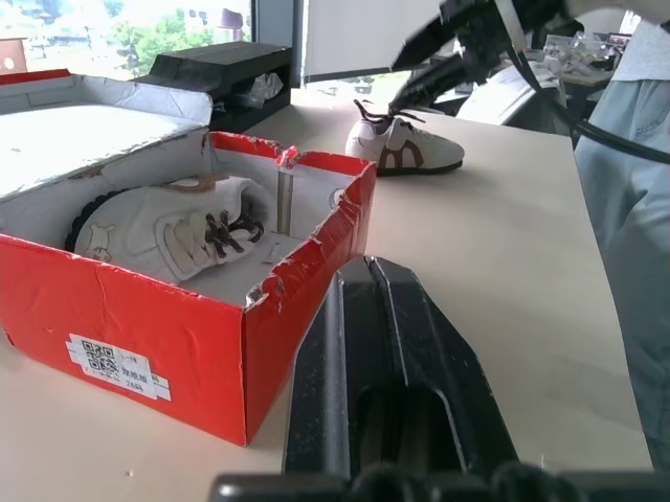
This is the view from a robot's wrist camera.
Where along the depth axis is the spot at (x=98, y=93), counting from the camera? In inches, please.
11.2

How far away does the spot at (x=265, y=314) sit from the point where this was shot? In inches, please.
5.0

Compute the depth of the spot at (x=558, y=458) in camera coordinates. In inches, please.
6.7

